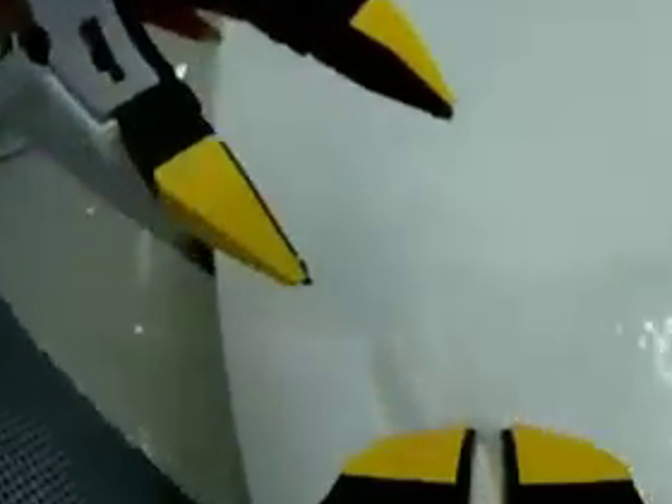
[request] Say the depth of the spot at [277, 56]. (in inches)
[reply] 16.9
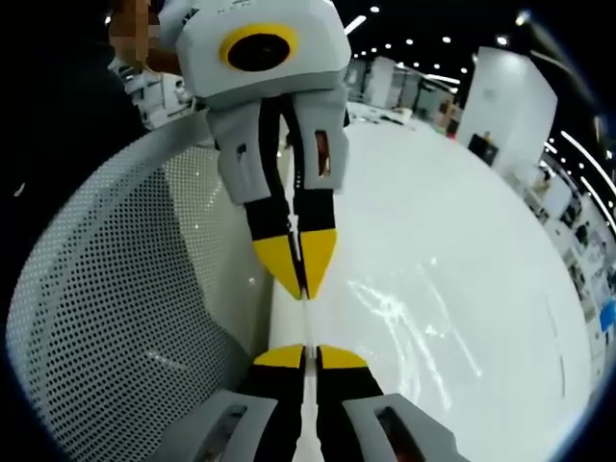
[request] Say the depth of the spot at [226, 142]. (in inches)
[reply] 3.8
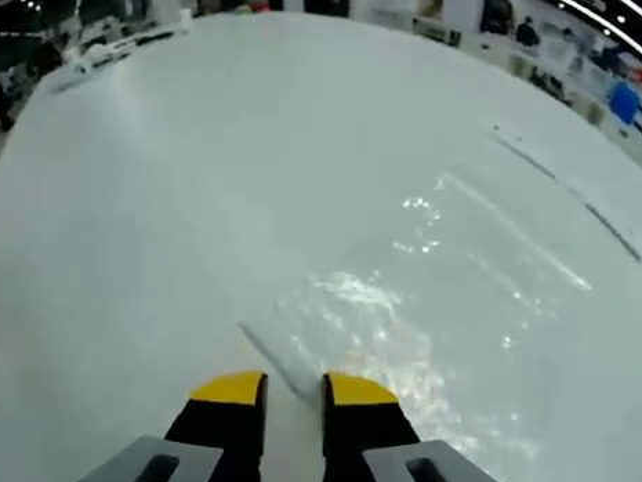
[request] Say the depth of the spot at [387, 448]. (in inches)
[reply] 2.2
